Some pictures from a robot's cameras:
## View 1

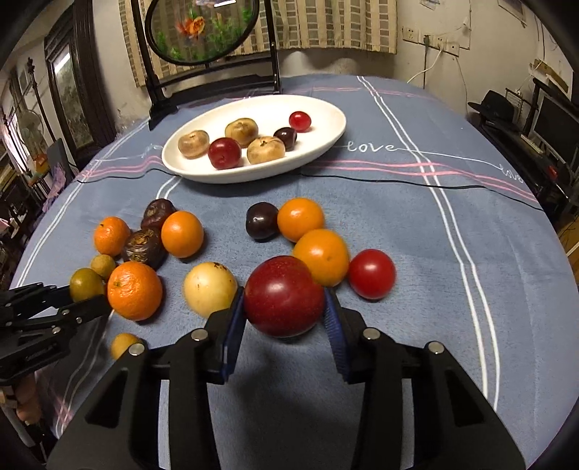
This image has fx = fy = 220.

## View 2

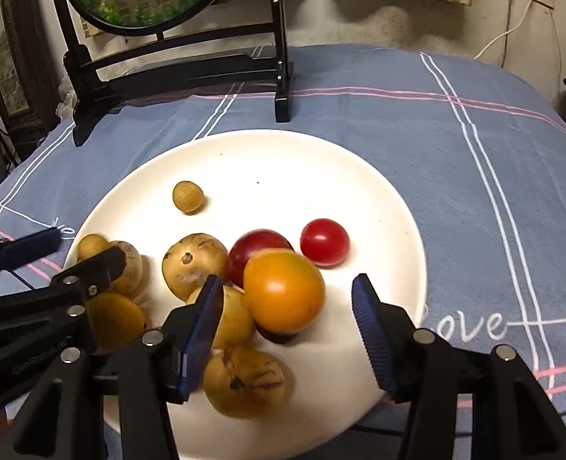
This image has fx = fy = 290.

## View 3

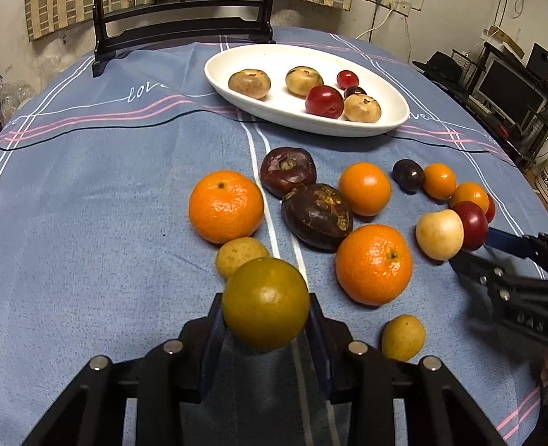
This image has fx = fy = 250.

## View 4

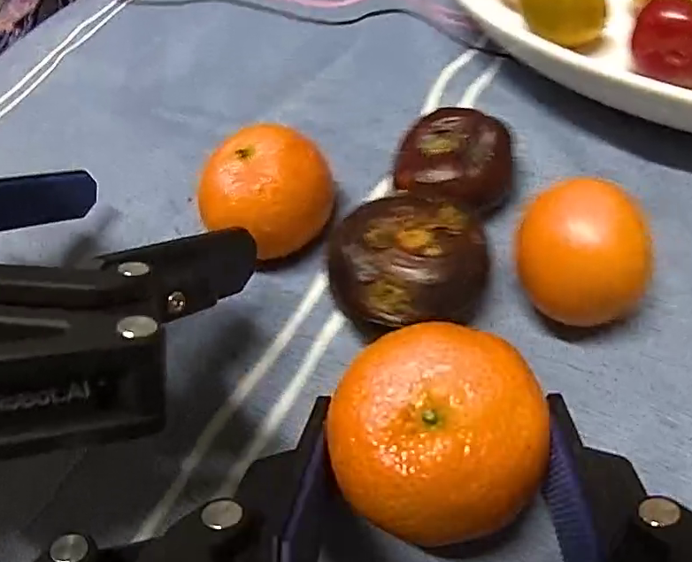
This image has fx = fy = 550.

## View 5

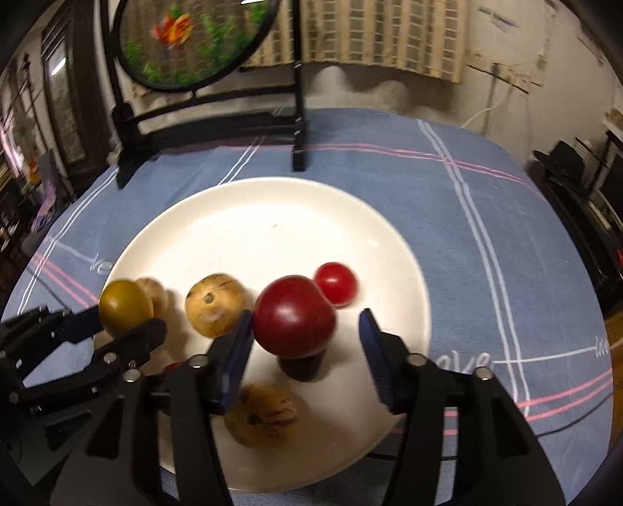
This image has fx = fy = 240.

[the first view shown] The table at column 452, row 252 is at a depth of 15.1cm.
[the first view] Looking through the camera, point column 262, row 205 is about 17.9cm away.
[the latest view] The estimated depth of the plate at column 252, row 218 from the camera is 22.9cm.
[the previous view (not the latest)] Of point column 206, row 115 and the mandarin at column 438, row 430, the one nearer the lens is the mandarin at column 438, row 430.
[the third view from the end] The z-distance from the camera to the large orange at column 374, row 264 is 11.9cm.
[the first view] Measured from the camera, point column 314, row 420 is 9.4cm away.
